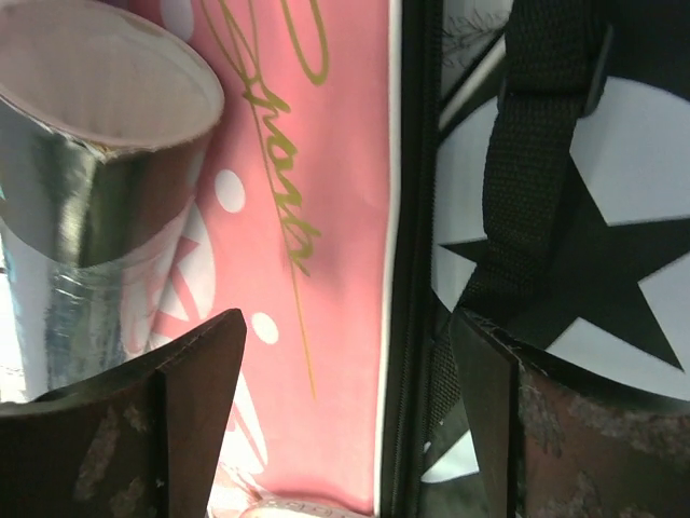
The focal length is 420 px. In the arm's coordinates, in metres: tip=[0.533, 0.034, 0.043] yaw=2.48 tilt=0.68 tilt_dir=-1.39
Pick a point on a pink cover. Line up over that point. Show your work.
Pink cover: at (284, 243)
Going straight down, the gripper lands at: (347, 315)
Error right in the image: about -0.030 m
Error up in the image: about 0.021 m
Image right, in the arm's axes = (cos(yaw), sin(yaw)) = (cos(2.48), sin(2.48)) = (-0.789, 0.614)
Image up, in the arm's axes = (-sin(yaw), cos(yaw)) = (-0.614, -0.789)
Move = error right * image right + error up * image up = -0.030 * (-0.789, 0.614) + 0.021 * (-0.614, -0.789) = (0.011, -0.035) m
Goal = tip + move = (0.533, 0.034) + (0.011, -0.035) = (0.544, -0.001) m
Length of the move = sqrt(0.011^2 + (-0.035)^2) = 0.037 m
Lined up to begin with (within 0.02 m)? 0.037 >= 0.02, so no
